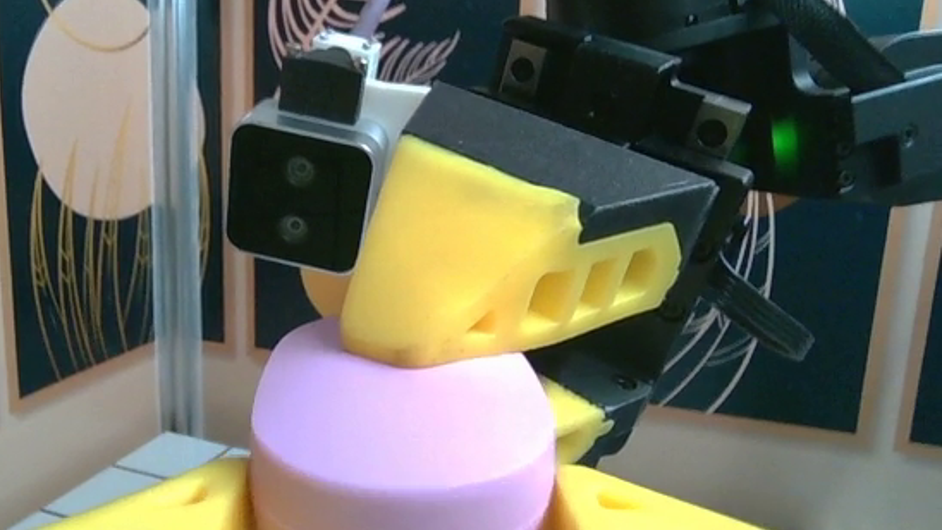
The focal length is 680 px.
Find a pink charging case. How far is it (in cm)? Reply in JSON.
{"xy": [401, 480], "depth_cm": 7.2}
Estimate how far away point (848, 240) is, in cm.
63.0
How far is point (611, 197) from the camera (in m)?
0.107
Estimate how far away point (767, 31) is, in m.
0.207
